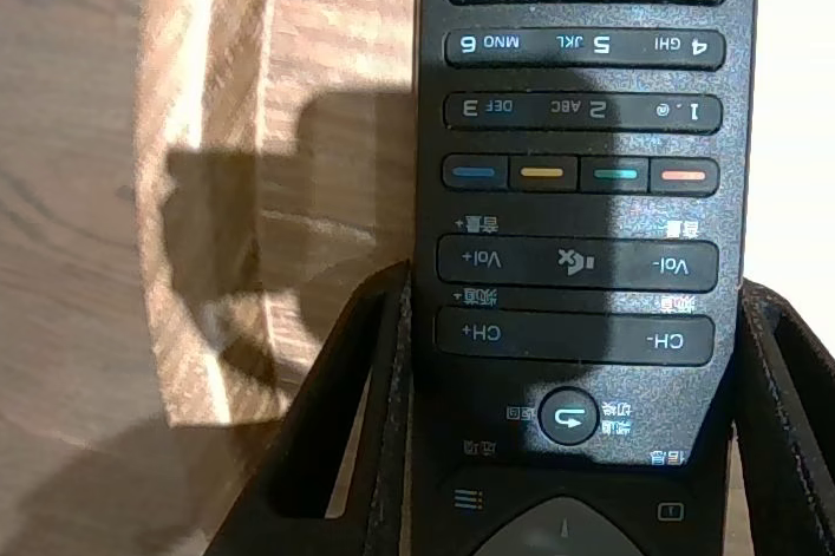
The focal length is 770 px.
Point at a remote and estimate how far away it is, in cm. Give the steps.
Pixel: (584, 82)
Edges: (412, 297), (737, 308)
Size in the image = sqrt((737 - 412)^2 + (308 - 297)^2) = 325 px
Real size ≈ 4.0 cm
Depth = focal length * real size / size in the image = 770 * 4.0 / 325 = 9.5 cm
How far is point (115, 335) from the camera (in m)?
0.76
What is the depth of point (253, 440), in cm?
12.8
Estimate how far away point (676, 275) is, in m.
0.09
